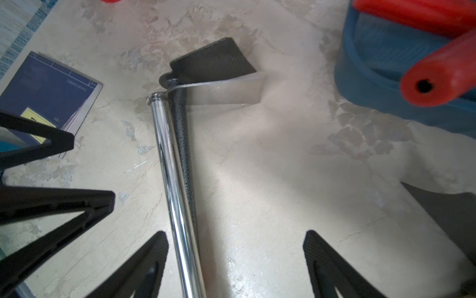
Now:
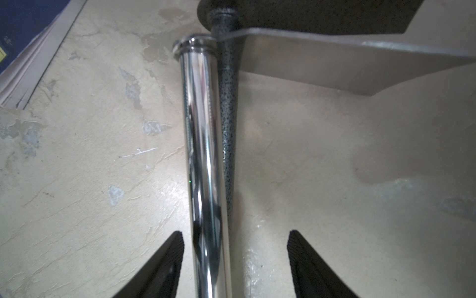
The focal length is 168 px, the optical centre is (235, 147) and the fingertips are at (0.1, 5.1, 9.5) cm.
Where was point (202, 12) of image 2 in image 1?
[162, 82]
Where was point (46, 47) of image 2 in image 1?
[78, 118]
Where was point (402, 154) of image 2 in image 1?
[282, 129]
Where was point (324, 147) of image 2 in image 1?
[241, 135]
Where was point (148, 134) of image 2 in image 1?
[141, 154]
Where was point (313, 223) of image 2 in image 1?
[244, 181]
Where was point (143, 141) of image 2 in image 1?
[138, 159]
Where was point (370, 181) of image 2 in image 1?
[270, 148]
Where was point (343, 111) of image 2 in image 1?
[247, 114]
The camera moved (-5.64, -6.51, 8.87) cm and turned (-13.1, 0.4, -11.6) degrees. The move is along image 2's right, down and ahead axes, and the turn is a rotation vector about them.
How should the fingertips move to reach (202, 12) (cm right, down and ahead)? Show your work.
Same point in image 1: (162, 82)
Lens distortion: small
Corrected for the turn = (162, 82) rotated by (13.1, -0.4, 11.6) degrees = (171, 16)
Shift in x = 171 - 202 = -31 px
Pixels from centre = 171 - 235 = -64 px
Depth = (focal length · move right - pixels from centre · move ahead) / shift = (168 · (-5.64) - (-64) · 8.87) / (-31) = (-947.52 - (-567.68)) / (-31) = -379.84 / (-31) = 12.3 cm
Right of the camera ≈ -2.4 cm
Down from the camera ≈ -9.2 cm
Offset = (right, down, depth) - fingertips = (-2.4, -9.2, 12.3) - (0.1, 5.1, 9.5) = (-2.5, -14.3, 2.8) cm
If I closed now, would that point be between the fingertips? no
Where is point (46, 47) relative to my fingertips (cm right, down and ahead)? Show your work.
Same point in image 1: (78, 118)
Lens distortion: small
Corrected for the turn = (78, 118) rotated by (13.1, -0.4, 11.6) degrees = (75, 40)
Shift in x = 75 - 46 = 29 px
Pixels from centre = 75 - 235 = -160 px
Depth = (focal length · move right - pixels from centre · move ahead) / shift = (168 · (-5.64) - (-160) · 8.87) / 29 = (-947.52 - (-1419.2)) / 29 = 471.68 / 29 = 16.3 cm
Right of the camera ≈ -18.5 cm
Down from the camera ≈ -9.1 cm
Offset = (right, down, depth) - fingertips = (-18.5, -9.1, 16.3) - (0.1, 5.1, 9.5) = (-18.6, -14.2, 6.8) cm
If I closed now, would that point be between the fingertips? no
